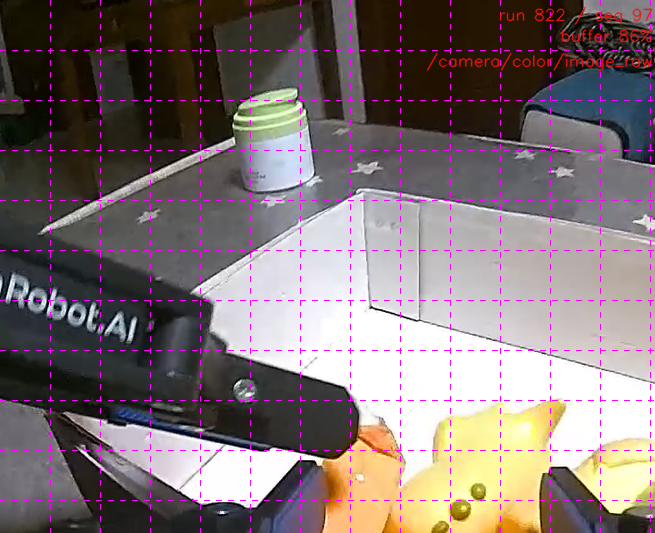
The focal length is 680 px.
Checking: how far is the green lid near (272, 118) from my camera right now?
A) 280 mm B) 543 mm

B

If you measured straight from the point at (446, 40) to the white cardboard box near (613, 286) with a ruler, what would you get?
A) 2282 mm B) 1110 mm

A

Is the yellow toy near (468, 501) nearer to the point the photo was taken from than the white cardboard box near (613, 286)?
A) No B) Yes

B

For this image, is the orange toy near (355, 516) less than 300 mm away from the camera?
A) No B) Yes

B

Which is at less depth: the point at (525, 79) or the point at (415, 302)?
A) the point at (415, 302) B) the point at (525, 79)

A

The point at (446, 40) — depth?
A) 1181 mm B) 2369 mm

B

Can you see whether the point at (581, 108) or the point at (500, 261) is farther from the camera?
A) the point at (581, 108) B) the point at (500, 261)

A

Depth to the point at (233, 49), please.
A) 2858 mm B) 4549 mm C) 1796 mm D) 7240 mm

A

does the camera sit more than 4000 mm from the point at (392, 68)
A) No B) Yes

A

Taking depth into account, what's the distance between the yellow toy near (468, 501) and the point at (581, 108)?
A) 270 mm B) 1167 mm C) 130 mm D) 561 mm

B

